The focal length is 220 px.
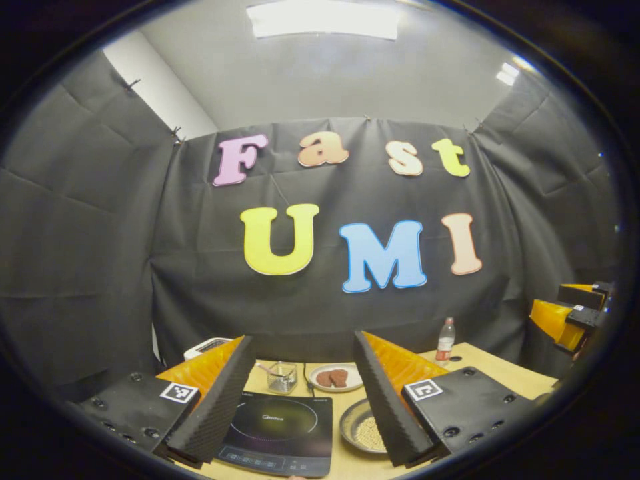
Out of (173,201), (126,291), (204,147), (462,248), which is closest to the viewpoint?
(126,291)

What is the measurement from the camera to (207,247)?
89.5 centimetres

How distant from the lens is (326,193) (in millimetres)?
961

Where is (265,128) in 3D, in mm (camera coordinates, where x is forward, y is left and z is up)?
(1118, 320, 788)

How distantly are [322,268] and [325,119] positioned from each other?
100.5 cm

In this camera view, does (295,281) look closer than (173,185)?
Yes

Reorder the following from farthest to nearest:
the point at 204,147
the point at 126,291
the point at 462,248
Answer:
the point at 204,147
the point at 462,248
the point at 126,291

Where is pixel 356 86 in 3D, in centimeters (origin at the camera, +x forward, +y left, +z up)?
(183.6, -48.7, 202.1)

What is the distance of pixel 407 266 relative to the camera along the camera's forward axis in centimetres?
84.4

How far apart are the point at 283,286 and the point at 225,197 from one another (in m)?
0.57

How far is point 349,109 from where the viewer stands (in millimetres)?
2235

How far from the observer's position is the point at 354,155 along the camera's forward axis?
39.93 inches

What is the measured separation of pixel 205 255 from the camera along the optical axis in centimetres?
88.4

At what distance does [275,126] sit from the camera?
111.9cm

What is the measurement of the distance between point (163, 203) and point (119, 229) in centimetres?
34.7

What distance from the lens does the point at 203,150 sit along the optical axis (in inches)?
41.86

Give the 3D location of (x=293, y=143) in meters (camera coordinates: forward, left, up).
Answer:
(1.062, 0.137, 0.611)

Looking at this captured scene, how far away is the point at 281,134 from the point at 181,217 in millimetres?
774

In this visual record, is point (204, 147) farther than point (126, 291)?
Yes

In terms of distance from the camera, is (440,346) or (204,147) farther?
(204,147)

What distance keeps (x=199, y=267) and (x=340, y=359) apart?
789 millimetres

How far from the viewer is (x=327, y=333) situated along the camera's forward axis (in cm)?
79.5

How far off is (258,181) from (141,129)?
2.736ft
